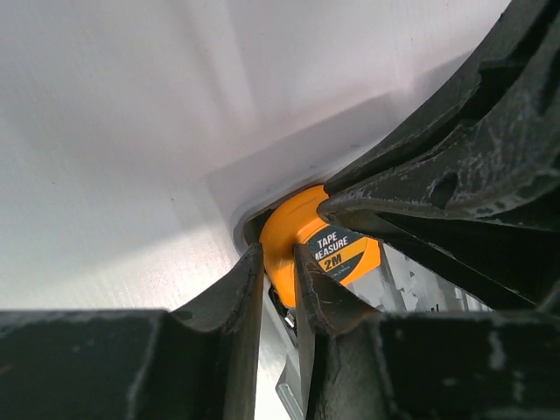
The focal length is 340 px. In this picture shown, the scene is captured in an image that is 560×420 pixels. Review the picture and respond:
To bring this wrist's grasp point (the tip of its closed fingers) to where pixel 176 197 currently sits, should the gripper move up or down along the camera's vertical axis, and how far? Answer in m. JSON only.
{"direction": "up", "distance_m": 0.025}

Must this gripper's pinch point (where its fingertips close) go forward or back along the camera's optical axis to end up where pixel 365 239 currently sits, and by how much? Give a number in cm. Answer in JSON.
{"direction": "forward", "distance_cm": 2.7}

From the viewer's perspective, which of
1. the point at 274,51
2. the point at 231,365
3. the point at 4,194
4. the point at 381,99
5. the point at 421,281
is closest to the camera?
the point at 231,365

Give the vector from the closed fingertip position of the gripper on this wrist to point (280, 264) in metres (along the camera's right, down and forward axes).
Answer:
(0.001, 0.007, 0.011)

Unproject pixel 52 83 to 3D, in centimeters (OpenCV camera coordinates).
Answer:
(-9.2, -5.1, 13.4)

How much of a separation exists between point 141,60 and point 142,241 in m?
0.080

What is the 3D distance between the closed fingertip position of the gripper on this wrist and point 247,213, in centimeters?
3.6

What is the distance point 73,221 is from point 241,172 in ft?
0.257

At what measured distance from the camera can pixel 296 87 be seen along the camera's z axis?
0.559 feet

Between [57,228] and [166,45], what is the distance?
0.305ft

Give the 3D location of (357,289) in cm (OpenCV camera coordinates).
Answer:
(4.4, 4.6, 19.8)

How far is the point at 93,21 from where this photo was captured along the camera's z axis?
13.4 cm

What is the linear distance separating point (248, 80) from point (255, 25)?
0.079 feet

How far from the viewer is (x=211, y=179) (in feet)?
0.545

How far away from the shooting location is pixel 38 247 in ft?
0.480

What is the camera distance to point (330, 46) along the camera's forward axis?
17.2 centimetres

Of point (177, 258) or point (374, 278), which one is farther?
point (374, 278)

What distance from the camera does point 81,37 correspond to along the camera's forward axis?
134mm

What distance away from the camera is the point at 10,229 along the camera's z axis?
0.141m

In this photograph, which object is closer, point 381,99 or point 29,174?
point 29,174

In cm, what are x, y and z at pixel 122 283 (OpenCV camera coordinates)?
(-7.7, 3.5, 16.3)

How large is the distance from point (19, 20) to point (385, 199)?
147 mm

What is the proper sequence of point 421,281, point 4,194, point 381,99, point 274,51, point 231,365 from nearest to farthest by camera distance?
point 231,365
point 4,194
point 274,51
point 381,99
point 421,281

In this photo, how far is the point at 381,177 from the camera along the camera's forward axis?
0.102 meters

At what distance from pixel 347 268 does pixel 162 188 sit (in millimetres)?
100

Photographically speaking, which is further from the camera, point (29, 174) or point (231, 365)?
point (29, 174)

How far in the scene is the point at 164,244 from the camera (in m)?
0.166
